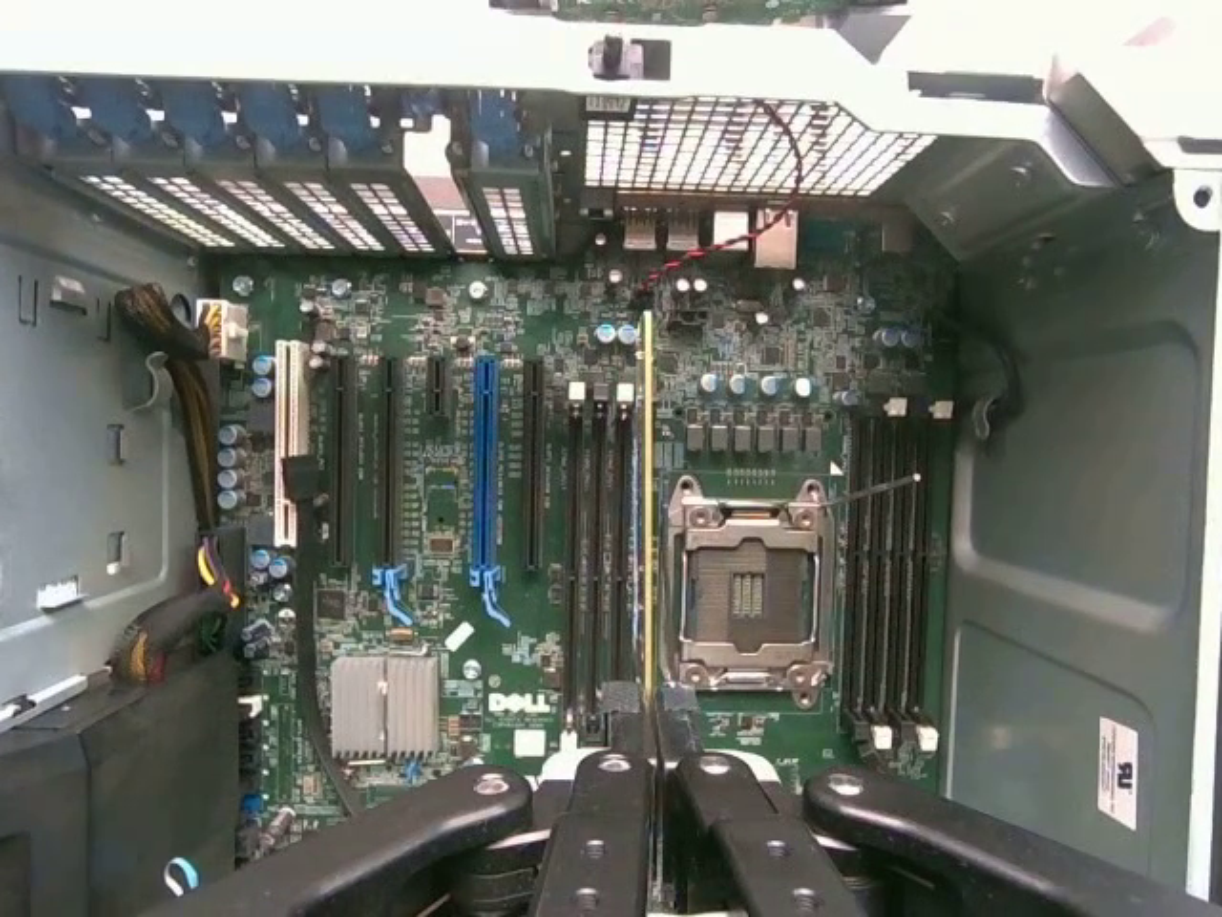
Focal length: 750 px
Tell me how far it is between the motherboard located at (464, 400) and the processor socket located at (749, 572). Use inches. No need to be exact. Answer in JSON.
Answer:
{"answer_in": 6}
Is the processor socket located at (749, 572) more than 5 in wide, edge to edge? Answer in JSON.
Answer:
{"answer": false}
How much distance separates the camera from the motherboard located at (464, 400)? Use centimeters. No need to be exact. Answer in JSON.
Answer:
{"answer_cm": 33}
